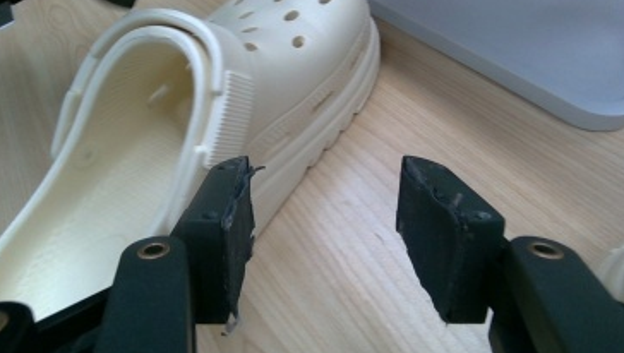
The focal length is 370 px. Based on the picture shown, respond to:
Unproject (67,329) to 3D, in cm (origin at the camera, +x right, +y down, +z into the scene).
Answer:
(-4.0, 2.5, 6.0)

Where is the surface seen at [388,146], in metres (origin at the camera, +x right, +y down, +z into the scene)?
(0.043, -0.017, 0.215)

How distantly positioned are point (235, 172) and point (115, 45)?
0.12 meters

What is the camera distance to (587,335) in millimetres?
52

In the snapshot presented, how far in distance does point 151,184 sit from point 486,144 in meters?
0.18

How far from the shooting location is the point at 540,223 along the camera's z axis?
0.18 metres

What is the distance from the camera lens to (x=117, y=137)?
0.622ft

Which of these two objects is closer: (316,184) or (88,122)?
(88,122)

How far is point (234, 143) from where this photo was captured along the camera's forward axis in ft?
0.47

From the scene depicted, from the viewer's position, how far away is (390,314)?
0.556 feet

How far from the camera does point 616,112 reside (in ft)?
0.62

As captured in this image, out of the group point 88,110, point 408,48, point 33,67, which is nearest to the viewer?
point 88,110

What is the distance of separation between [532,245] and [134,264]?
0.07 metres

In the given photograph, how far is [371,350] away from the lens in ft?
0.54

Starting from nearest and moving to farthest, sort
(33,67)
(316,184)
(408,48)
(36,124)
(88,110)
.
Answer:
(88,110)
(316,184)
(408,48)
(36,124)
(33,67)

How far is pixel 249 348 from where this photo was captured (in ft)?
0.56

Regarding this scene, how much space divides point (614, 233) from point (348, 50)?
0.15 meters

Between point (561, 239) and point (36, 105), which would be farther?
point (36, 105)

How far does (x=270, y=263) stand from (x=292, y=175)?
4.7 cm

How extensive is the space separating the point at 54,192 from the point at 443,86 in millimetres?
224

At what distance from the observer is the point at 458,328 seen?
162mm

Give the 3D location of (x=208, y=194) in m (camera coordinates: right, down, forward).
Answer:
(-0.022, 0.004, 0.079)

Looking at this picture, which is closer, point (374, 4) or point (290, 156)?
point (290, 156)
